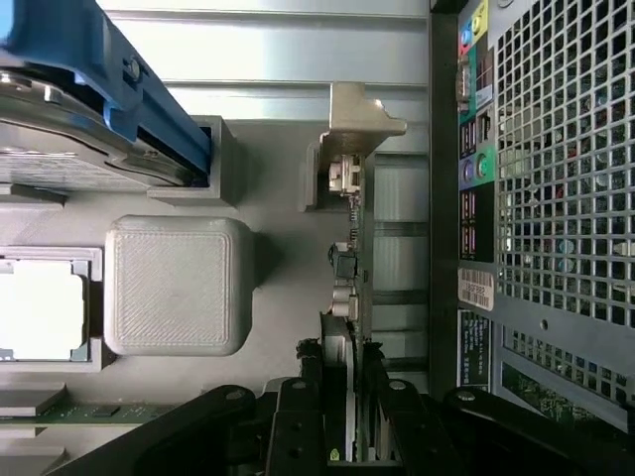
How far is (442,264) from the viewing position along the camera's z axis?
0.684 ft

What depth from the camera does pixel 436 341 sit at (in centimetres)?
21.0

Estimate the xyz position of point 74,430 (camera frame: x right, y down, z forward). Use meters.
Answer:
(-0.131, 0.102, 0.210)

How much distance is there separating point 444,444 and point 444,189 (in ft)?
0.50

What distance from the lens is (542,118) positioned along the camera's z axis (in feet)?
0.45

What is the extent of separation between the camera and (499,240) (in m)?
0.17

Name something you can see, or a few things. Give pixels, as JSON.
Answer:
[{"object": "gpu", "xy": [355, 248]}]

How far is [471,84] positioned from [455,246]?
81mm

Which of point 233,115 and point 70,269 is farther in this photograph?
point 233,115

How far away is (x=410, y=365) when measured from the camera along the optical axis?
22.2 centimetres

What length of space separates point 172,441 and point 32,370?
0.16 meters

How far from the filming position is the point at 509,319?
0.16 m

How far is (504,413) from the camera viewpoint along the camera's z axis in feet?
0.31

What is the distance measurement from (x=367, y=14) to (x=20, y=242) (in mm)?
229

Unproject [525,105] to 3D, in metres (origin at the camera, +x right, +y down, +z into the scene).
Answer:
(0.079, -0.052, 0.147)

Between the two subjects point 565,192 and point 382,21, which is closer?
point 565,192

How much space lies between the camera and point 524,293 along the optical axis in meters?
0.15

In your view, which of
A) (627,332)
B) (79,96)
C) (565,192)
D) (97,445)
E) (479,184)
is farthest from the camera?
(97,445)
